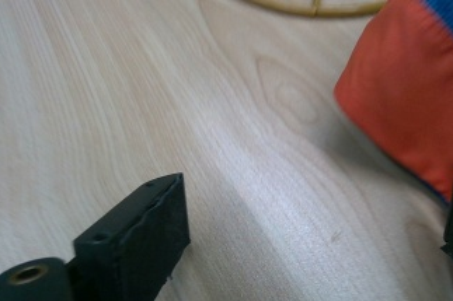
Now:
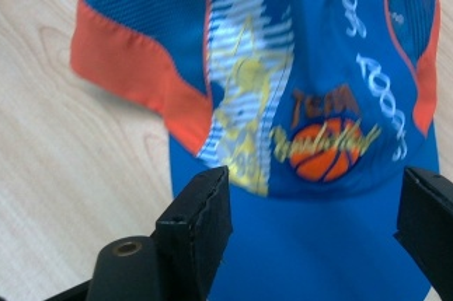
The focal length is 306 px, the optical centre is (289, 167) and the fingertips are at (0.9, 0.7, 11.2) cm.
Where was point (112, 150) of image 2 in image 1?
[357, 238]
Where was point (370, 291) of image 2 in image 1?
out of view
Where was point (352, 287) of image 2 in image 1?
out of view
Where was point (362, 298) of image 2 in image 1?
out of view
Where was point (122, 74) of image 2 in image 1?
[416, 122]
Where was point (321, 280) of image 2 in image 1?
out of view
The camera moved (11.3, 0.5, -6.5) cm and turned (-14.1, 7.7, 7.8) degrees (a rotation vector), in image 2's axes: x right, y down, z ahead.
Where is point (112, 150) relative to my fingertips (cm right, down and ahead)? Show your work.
Same point in image 1: (357, 238)
Lens distortion: small
Without the rotation = (357, 238) rotated by (14.1, -7.7, -7.8) degrees = (317, 154)
Disparity in x = 317 - 112 = 205 px
Pixels from centre = 317 - 289 = 28 px
Depth = (focal length * move right - pixels from centre * move ahead) / disparity = (306 * 11.3 - 28 * (-6.5)) / 205 = (3457.8 - (-182)) / 205 = 3639.8 / 205 = 17.8 cm
Right of the camera = (x - centre x) * depth / focal length = (112 - 289) * 17.8 / 306 = -10.3 cm
Down from the camera = (y - centre y) * depth / focal length = (150 - 167) * 17.8 / 306 = -1.0 cm
From the fingertips = (right, down, depth) - fingertips = (-10.3, -1.0, 17.8) - (0.9, 0.7, 11.2) = (-11.2, -1.7, 6.6) cm
Between the fingers? no
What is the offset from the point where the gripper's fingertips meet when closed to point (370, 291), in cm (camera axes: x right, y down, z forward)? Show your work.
Same point in image 1: out of view, so can't triangulate
Estimated depth: about 16.7 cm
Right of the camera = (x - centre x) * depth / focal length = (370 - 289) * 16.7 / 306 = 4.4 cm
Down from the camera = (y - centre y) * depth / focal length = (291 - 167) * 16.7 / 306 = 6.8 cm
From the fingertips = (right, down, depth) - fingertips = (4.4, 6.8, 16.7) - (0.9, 0.7, 11.2) = (3.5, 6.1, 5.5) cm
Between the fingers? no
